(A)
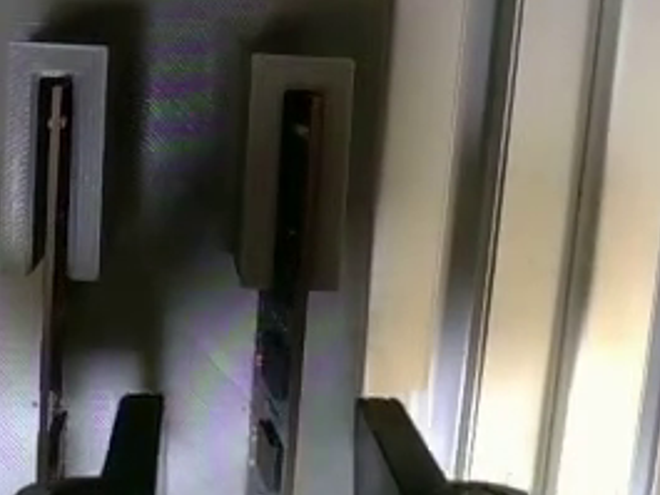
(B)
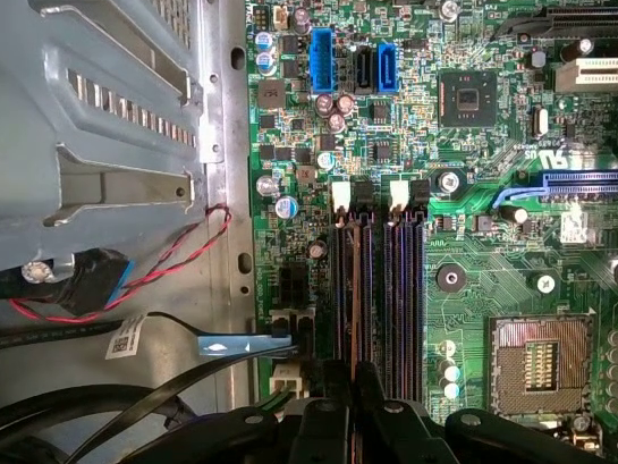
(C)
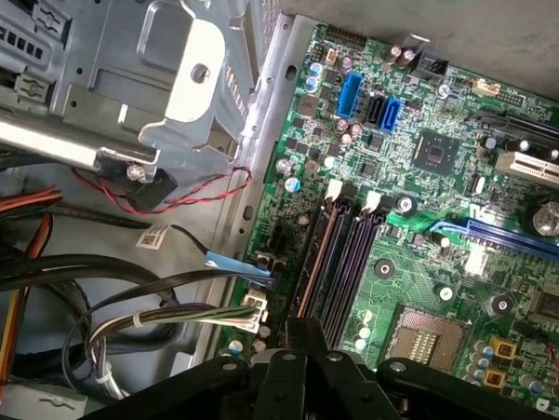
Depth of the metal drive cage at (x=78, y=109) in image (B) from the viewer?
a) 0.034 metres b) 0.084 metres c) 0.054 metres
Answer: b)
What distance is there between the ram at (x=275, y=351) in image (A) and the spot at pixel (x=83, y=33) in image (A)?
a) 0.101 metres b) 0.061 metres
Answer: b)
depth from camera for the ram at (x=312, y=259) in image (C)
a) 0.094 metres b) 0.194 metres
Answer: b)
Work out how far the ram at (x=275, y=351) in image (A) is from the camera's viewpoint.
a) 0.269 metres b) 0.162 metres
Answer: b)
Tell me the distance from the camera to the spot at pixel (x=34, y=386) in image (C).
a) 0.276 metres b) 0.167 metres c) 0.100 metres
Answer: b)
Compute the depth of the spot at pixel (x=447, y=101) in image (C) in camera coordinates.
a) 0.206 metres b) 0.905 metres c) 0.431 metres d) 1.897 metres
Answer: a)
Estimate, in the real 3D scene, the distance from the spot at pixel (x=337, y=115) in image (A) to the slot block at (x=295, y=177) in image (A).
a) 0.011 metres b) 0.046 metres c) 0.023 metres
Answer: a)
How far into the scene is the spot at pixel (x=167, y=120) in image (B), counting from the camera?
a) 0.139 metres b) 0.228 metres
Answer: a)
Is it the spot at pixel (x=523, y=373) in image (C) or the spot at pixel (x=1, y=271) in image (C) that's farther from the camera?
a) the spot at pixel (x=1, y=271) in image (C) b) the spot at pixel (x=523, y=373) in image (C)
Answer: b)
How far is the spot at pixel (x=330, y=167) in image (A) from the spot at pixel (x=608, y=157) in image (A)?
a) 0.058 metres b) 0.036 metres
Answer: a)
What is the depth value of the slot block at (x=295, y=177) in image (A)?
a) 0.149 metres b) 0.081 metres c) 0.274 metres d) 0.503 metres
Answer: a)
